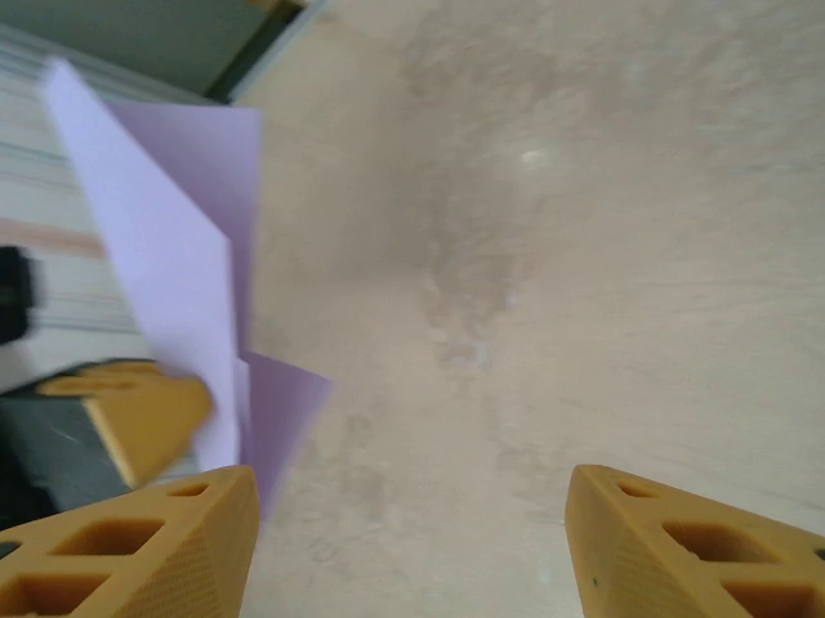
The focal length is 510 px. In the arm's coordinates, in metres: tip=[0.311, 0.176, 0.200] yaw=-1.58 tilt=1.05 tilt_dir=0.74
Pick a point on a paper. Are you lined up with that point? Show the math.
Paper: pixel (168, 173)
Spot straight below the gripper: (758, 451)
Offset right in the picture: about -0.111 m
Offset up in the picture: about 0.100 m
Picture right, in the arm's axes = (cos(yaw), sin(yaw)) = (cos(-1.58), sin(-1.58)) = (-0.009, -1.000)
Picture up, in the arm's axes = (-sin(yaw), cos(yaw)) = (1.000, -0.009)
Move = offset right * picture right + offset up * picture up = -0.111 * (-0.009, -1.000) + 0.100 * (1.000, -0.009) = (0.101, 0.110) m
Goal = tip + move = (0.311, 0.176) + (0.101, 0.110) = (0.412, 0.286) m
Length of the move = sqrt(0.101^2 + 0.110^2) = 0.149 m
Lined up (within 0.02 m)? 0.149 >= 0.02, so no
